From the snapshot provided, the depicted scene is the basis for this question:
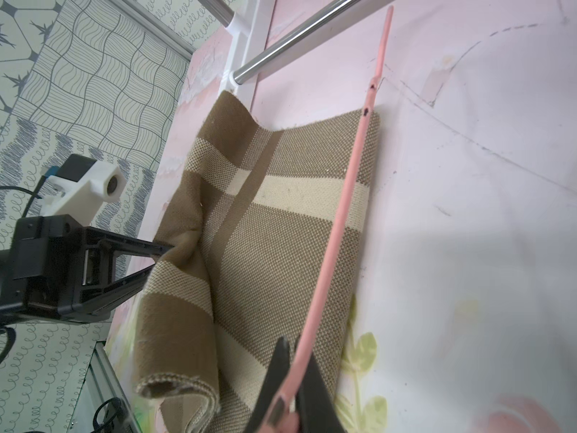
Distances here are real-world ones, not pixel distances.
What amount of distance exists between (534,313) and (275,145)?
0.722 ft

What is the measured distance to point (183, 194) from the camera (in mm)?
271

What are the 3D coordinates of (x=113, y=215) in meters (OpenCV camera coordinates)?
(-0.415, -0.002, 0.578)

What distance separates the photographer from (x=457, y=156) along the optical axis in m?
0.155

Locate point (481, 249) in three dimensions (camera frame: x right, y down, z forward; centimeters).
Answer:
(10.8, 1.7, 13.5)

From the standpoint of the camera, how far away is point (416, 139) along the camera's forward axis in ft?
0.577

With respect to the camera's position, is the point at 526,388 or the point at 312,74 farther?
the point at 312,74

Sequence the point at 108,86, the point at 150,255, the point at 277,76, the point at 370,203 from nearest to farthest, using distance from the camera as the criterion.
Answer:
the point at 370,203 < the point at 150,255 < the point at 277,76 < the point at 108,86

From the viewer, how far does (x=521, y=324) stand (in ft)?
0.388

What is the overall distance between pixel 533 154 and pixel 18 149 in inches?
29.09

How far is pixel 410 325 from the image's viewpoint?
0.150 m

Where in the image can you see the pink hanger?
(342, 202)

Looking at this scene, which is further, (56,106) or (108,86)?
(108,86)

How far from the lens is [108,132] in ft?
1.863

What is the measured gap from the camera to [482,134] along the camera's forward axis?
14.9cm

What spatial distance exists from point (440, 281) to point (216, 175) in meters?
0.228

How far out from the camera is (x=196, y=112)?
1.676 feet

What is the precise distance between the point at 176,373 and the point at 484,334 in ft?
0.607
